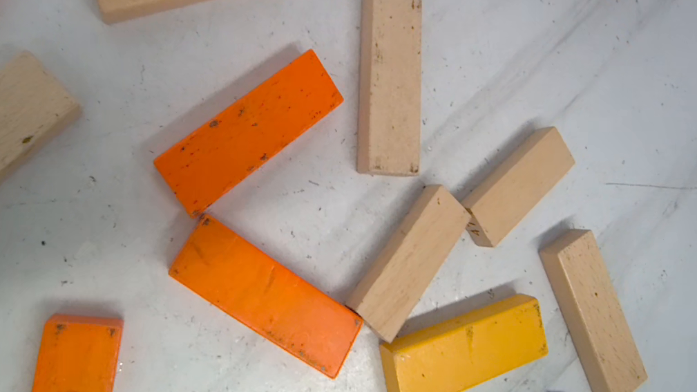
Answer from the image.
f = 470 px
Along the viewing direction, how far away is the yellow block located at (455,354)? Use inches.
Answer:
Estimated at 9.1 in.
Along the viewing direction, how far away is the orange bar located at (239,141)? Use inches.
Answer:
Estimated at 8.2 in.
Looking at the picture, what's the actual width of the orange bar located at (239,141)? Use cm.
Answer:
About 2.8 cm across.
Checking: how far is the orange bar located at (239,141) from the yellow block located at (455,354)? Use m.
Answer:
About 0.145 m apart.
